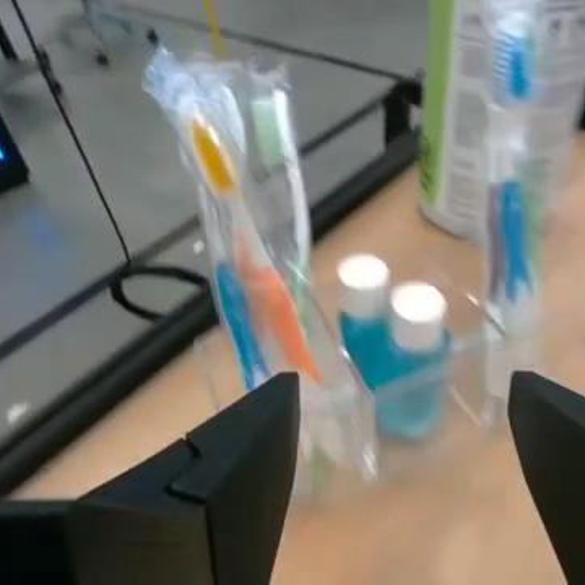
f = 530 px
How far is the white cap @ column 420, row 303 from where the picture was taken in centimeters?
22.1 cm
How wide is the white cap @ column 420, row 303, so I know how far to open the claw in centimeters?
2.1 cm
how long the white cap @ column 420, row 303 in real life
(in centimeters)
2.9 cm
